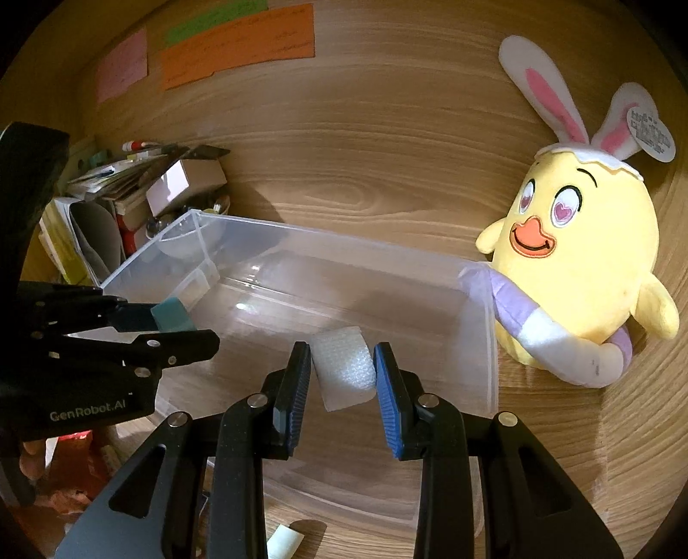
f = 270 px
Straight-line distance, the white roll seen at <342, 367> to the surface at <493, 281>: 0.11 m.
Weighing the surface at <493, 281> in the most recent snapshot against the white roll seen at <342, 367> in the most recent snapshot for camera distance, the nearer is the white roll seen at <342, 367> in the most recent snapshot.
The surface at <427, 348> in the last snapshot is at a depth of 0.20 m.
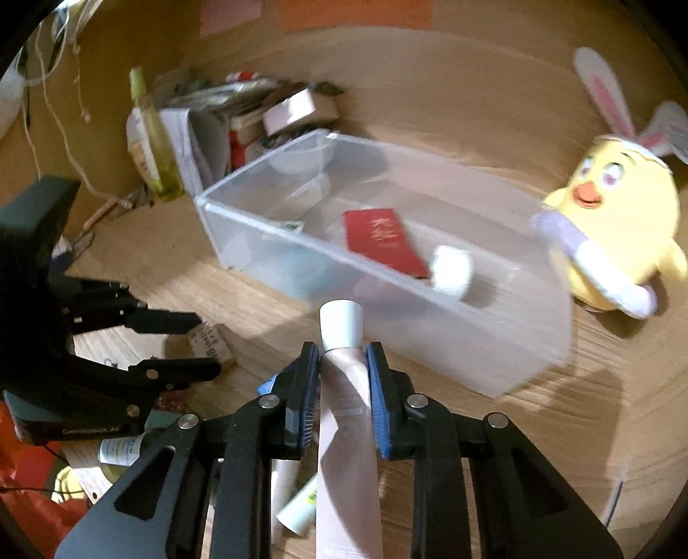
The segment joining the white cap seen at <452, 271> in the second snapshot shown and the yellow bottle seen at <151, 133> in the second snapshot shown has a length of 0.39 m.
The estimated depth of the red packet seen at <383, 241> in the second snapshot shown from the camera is 0.23 m.
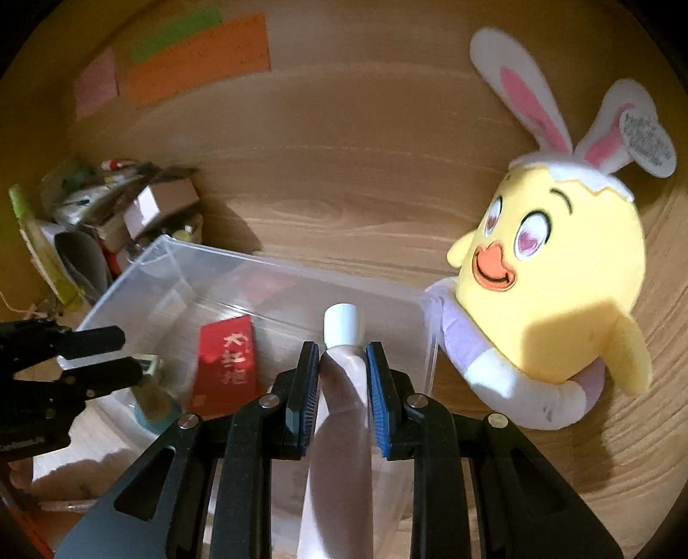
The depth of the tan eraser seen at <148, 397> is 0.14 m.
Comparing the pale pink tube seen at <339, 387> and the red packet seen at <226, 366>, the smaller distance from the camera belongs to the pale pink tube.
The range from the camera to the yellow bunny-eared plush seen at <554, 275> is 0.10 m.
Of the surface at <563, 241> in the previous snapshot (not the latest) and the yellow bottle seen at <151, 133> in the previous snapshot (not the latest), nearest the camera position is the surface at <563, 241> in the previous snapshot (not the latest).
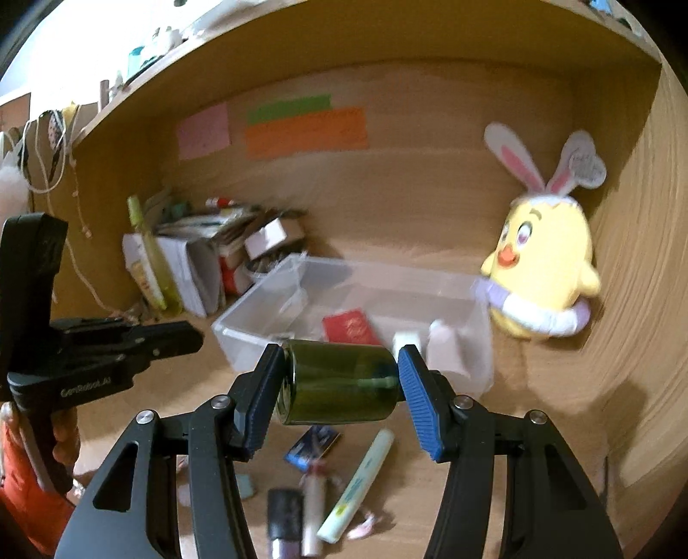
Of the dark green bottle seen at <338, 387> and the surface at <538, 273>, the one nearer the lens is the dark green bottle seen at <338, 387>.
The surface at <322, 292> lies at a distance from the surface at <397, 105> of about 0.29 m.
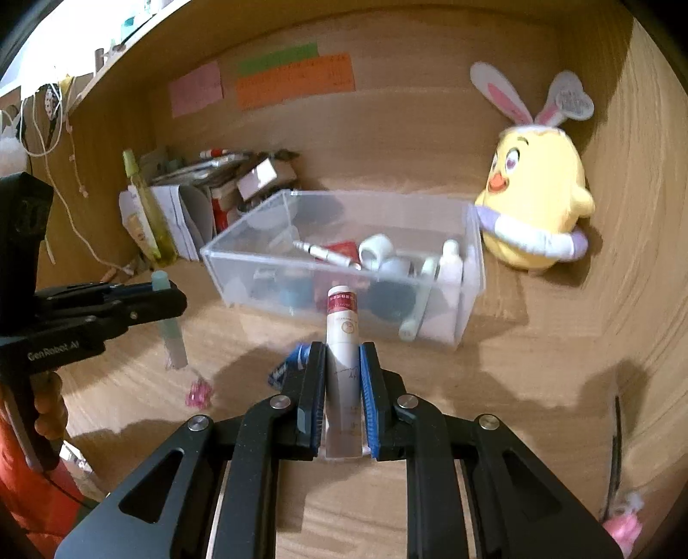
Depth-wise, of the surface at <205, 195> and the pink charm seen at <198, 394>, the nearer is the pink charm seen at <198, 394>.
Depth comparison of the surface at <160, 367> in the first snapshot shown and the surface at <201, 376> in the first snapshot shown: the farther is the surface at <201, 376> in the first snapshot shown.
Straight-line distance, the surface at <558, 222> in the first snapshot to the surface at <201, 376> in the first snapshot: 0.27 m.
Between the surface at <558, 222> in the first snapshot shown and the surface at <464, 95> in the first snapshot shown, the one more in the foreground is the surface at <558, 222> in the first snapshot shown.
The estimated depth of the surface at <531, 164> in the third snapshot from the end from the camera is 0.12 m.
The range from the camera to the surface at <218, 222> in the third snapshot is 0.31 m.
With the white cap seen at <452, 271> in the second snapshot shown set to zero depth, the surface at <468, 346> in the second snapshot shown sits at -0.05 m.
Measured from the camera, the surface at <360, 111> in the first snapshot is 0.21 m away.
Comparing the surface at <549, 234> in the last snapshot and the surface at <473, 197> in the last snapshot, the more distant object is the surface at <473, 197> in the last snapshot.
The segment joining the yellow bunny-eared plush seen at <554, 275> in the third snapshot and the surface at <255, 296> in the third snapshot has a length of 0.22 m.
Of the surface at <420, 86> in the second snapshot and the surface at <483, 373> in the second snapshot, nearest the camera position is the surface at <483, 373> in the second snapshot.
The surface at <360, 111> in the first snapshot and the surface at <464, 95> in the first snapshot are 0.10 m apart.
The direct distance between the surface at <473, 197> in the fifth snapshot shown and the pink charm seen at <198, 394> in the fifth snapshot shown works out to 0.44 m.
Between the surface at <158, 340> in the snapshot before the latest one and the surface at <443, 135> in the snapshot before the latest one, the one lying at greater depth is the surface at <443, 135> in the snapshot before the latest one.
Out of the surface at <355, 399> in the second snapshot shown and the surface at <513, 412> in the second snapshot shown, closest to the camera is the surface at <355, 399> in the second snapshot shown.
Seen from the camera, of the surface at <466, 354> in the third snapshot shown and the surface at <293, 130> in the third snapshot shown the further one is the surface at <293, 130> in the third snapshot shown.
